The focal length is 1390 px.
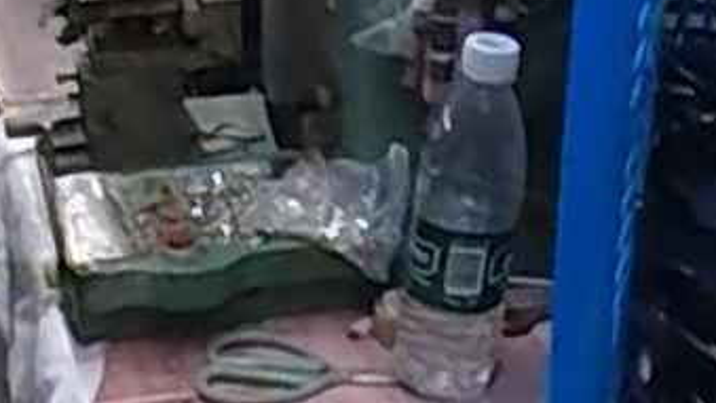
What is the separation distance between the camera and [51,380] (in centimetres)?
89.4

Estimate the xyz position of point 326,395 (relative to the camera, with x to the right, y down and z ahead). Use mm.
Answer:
(-20, 123, 887)

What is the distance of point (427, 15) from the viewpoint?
2.923 feet

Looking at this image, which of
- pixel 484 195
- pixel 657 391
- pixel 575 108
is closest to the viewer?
pixel 575 108

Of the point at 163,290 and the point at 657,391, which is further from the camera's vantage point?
the point at 163,290

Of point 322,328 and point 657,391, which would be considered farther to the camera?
point 322,328

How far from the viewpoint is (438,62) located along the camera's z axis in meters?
0.900

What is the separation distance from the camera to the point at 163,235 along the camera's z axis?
0.967 meters

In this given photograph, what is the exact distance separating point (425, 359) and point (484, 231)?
0.097 m

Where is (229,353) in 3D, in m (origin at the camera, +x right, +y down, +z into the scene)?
(-0.083, 0.099, 0.911)

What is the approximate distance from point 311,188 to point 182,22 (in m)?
0.190

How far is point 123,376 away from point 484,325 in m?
0.232

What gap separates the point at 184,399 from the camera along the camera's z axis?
877mm

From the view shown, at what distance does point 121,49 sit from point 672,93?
19.50 inches

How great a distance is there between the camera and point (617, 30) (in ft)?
1.759

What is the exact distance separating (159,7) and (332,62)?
172 mm

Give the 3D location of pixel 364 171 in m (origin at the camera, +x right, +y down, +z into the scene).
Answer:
(0.005, -0.020, 0.952)

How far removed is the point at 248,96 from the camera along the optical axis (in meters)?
1.297

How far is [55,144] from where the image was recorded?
106.9 centimetres

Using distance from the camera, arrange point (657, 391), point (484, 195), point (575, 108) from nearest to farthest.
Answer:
point (575, 108) < point (657, 391) < point (484, 195)

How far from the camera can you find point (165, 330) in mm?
922

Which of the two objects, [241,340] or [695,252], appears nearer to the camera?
[695,252]

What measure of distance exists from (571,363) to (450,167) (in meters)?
0.292
